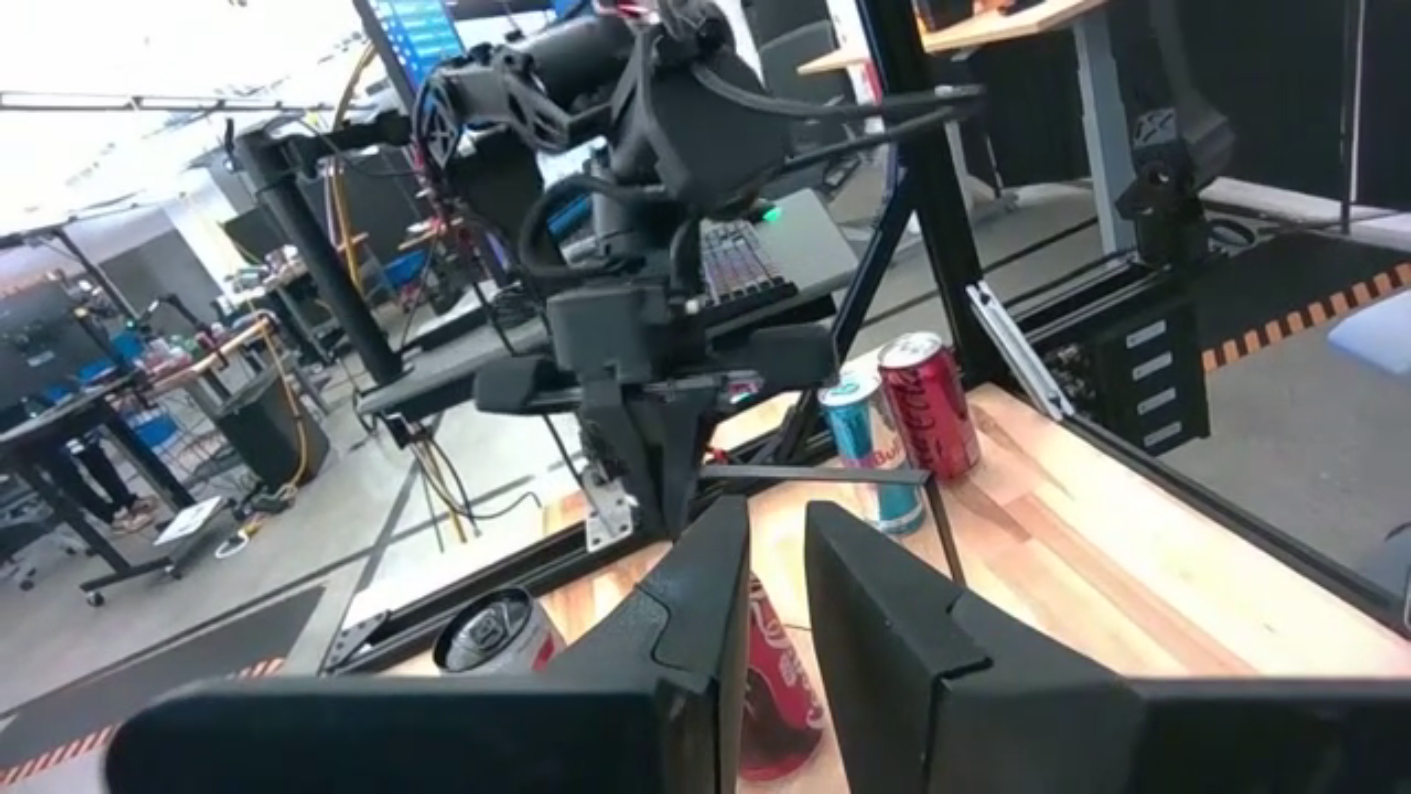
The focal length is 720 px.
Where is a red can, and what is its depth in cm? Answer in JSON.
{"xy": [918, 367], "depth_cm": 57.3}
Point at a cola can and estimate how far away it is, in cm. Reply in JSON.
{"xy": [501, 638], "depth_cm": 34.2}
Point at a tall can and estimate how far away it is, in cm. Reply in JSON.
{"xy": [845, 404], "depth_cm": 54.3}
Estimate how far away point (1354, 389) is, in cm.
167.5
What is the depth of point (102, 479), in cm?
377.3
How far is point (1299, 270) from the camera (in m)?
2.147
